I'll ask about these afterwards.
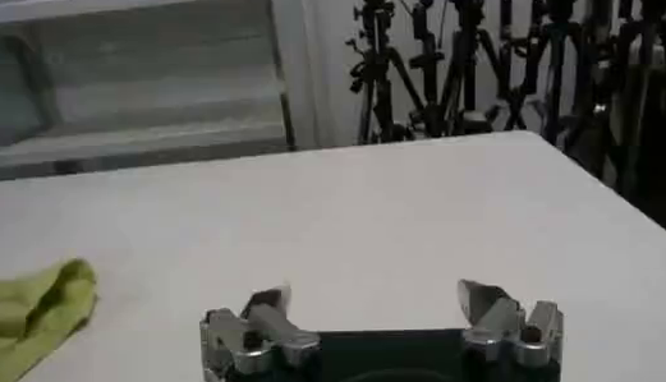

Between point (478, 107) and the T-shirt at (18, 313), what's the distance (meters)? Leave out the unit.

1.28

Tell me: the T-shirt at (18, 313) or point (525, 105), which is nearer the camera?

T-shirt at (18, 313)

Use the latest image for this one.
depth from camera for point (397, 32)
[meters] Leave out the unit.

1.58

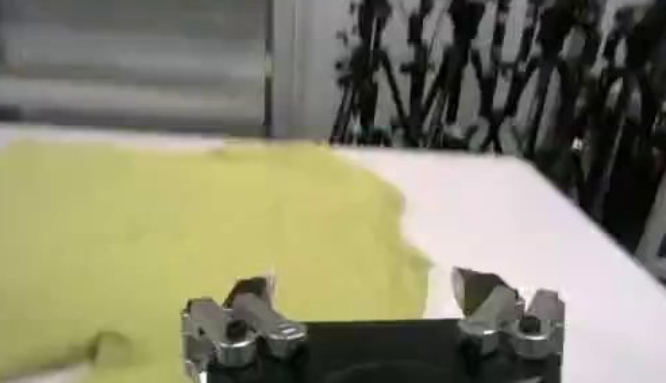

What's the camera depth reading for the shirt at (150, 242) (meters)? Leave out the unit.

0.41

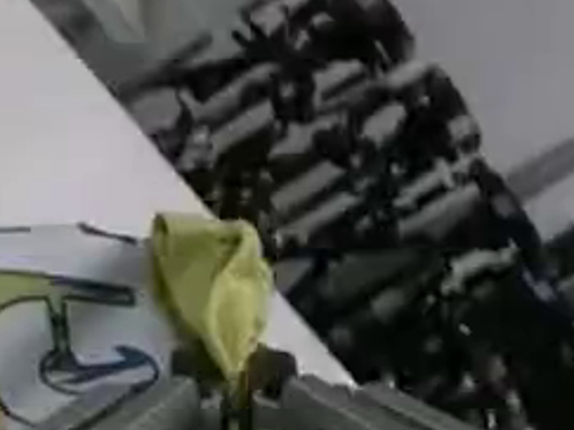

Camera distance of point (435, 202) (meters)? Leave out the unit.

1.76

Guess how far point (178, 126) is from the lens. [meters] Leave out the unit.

1.34

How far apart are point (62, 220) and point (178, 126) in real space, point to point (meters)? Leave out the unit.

0.91

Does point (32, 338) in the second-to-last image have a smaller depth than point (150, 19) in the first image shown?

yep

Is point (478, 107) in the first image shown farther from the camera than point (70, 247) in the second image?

yep

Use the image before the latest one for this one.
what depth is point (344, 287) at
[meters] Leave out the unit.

0.36

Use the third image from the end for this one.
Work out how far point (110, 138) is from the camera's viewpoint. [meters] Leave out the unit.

1.27

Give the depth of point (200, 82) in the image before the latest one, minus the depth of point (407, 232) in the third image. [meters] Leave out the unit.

-0.50

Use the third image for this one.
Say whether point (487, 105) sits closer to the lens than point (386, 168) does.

nope

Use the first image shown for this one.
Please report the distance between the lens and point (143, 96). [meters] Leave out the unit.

1.55

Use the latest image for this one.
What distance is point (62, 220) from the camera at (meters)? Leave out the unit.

0.45

